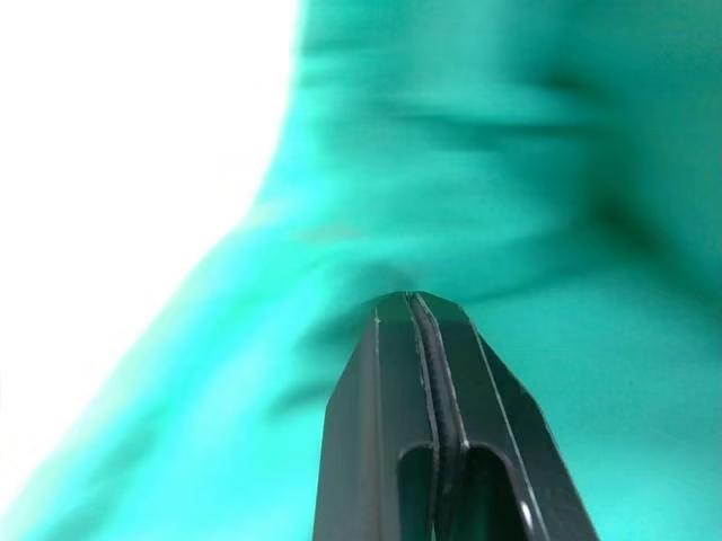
| distance camera to the point at <401, 307> (millimetres) | 80 |
| measured distance the point at <358, 357> to the point at <527, 471> (millimetres) | 29 |
| camera depth of the point at <527, 471> (millimetres) | 54 |
